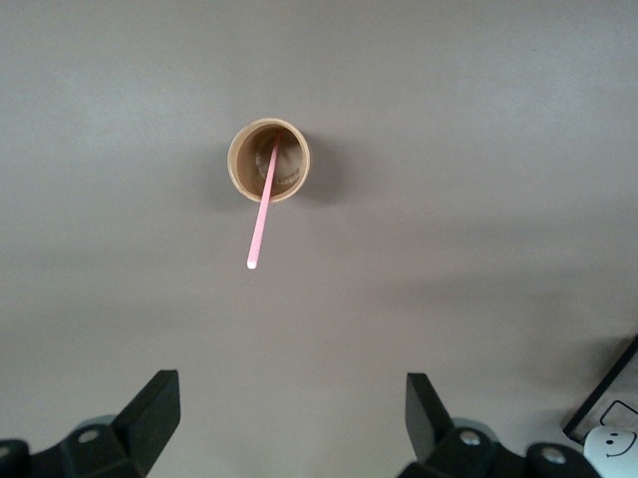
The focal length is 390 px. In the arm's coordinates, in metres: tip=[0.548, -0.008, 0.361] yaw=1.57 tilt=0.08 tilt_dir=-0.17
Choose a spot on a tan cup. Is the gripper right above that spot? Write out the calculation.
Tan cup: pixel (242, 149)
Going straight down, the gripper lands at: (314, 232)
Gap right in the image: about -0.071 m
Gap up in the image: about 0.105 m
Image right, in the arm's axes = (cos(yaw), sin(yaw)) = (cos(1.57), sin(1.57)) = (0.001, 1.000)
Image up, in the arm's axes = (-sin(yaw), cos(yaw)) = (-1.000, 0.001)
Move = gap right * image right + gap up * image up = -0.071 * (0.001, 1.000) + 0.105 * (-1.000, 0.001) = (-0.105, -0.071) m
New position = tip + move = (0.548, -0.008) + (-0.105, -0.071) = (0.443, -0.079) m
Distance to move = sqrt((-0.105)^2 + (-0.071)^2) = 0.127 m
Lined up (within 0.02 m)? 0.127 >= 0.02, so no
